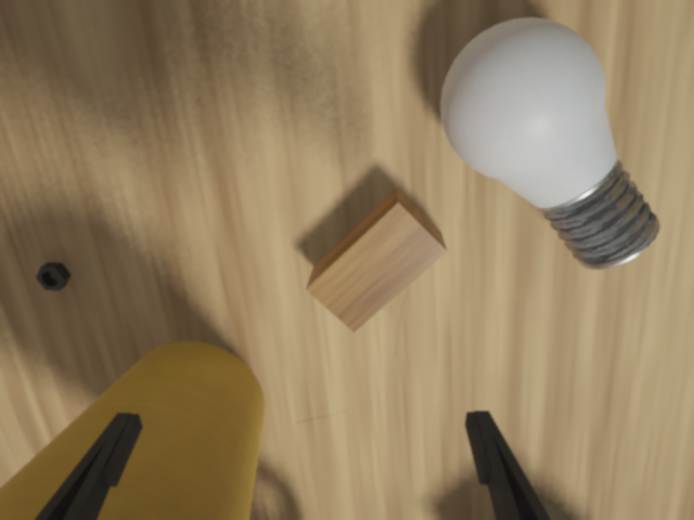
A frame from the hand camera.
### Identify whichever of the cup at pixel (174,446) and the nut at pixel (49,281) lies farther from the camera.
nut

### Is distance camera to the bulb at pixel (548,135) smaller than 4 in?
No.

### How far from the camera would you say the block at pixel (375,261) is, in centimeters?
16.9

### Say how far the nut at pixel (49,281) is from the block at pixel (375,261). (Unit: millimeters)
127

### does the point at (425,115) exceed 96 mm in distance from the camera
Yes.

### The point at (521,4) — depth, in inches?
6.2

